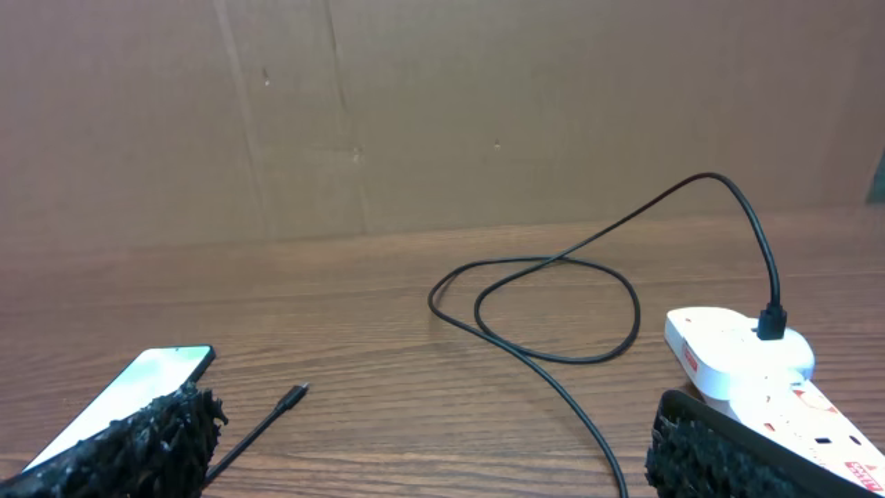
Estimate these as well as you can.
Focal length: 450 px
Query: how far forward along the gripper's pointing direction is the phone relative to the finger tips
Options: 175 mm | 86 mm | 250 mm | 122 mm
Result: 250 mm
Query: For the phone, what's the left/right correction for the gripper?
Options: 252 mm to the left | 252 mm to the right
Result: 252 mm to the left
